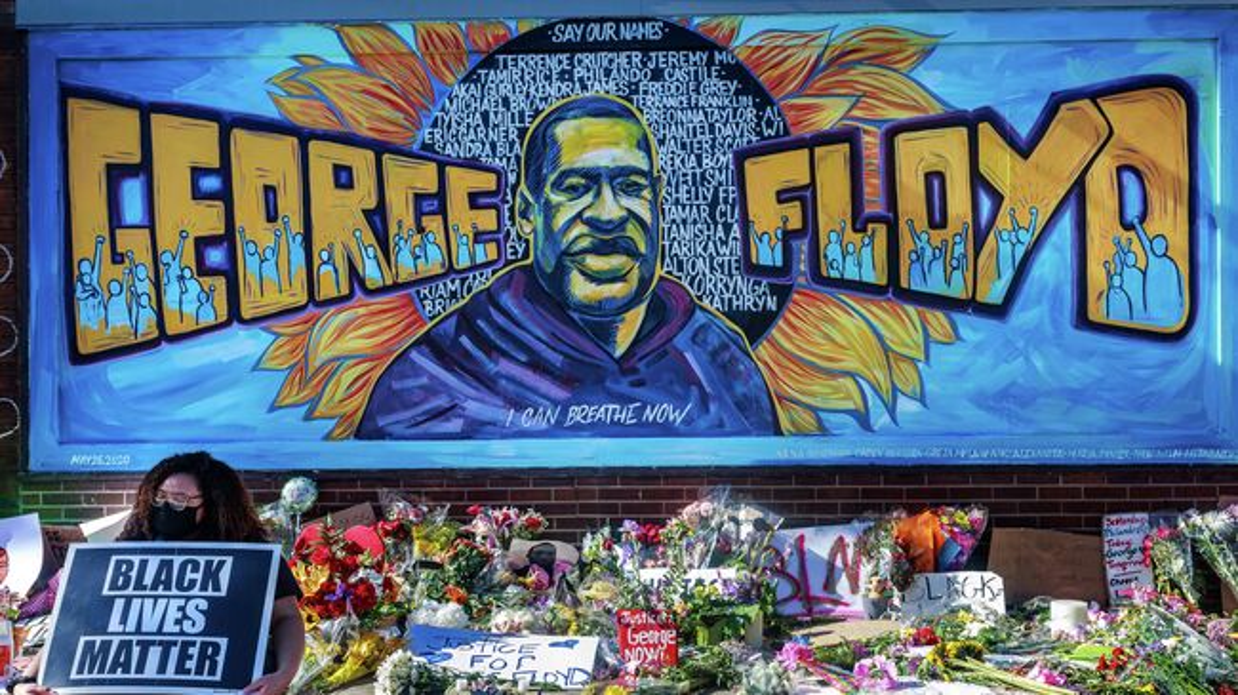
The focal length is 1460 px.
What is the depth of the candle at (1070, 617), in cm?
794.1
